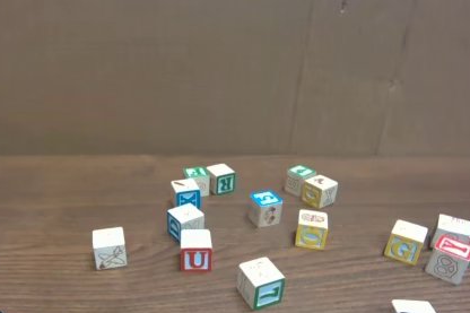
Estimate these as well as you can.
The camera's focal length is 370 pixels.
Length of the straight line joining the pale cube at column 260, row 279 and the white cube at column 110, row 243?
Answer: 14.7 cm
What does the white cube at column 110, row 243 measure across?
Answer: 2.9 cm
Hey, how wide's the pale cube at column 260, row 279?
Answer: 4.2 cm
